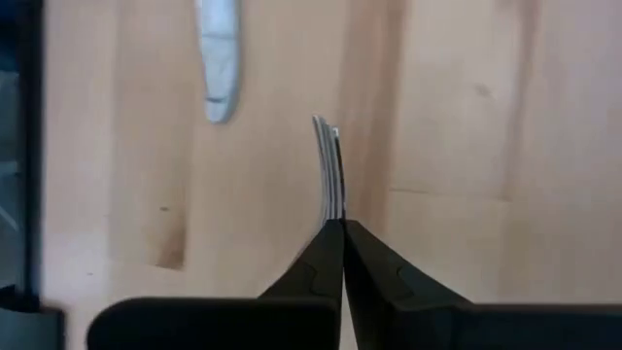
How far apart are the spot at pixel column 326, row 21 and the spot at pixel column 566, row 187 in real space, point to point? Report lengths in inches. The real-world distance between the spot at pixel column 326, row 21 and the spot at pixel column 566, row 187 is approximately 4.4 inches.
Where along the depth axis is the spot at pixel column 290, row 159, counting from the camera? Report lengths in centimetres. The spot at pixel column 290, row 159 has a depth from the camera of 13.7 centimetres.
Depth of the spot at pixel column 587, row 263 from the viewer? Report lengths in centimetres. The spot at pixel column 587, row 263 sits 11.5 centimetres from the camera.
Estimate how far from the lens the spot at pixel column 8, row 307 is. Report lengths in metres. From where the picture was taken, the spot at pixel column 8, row 307 is about 0.174 metres away.
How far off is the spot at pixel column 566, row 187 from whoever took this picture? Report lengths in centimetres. The z-distance from the camera to the spot at pixel column 566, row 187 is 11.5 centimetres.
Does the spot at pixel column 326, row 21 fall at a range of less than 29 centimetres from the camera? Yes
